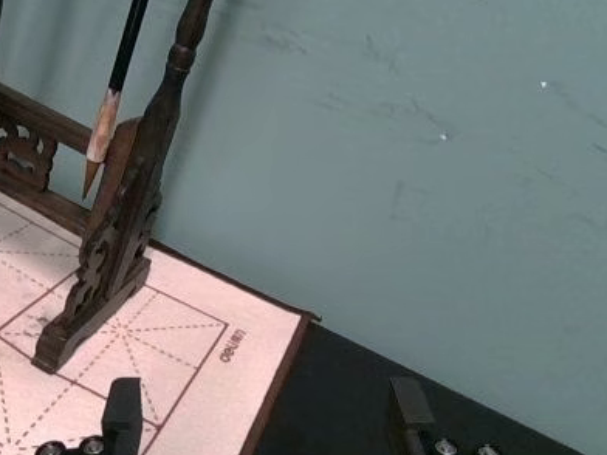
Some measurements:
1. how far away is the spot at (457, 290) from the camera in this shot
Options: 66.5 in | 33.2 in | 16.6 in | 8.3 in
16.6 in
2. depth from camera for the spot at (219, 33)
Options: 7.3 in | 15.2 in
15.2 in
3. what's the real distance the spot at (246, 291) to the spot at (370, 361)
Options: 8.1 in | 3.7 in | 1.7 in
3.7 in
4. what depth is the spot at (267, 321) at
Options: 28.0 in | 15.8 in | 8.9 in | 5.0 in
15.8 in
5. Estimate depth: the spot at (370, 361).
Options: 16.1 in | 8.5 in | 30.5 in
16.1 in
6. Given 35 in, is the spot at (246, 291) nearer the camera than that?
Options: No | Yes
Yes
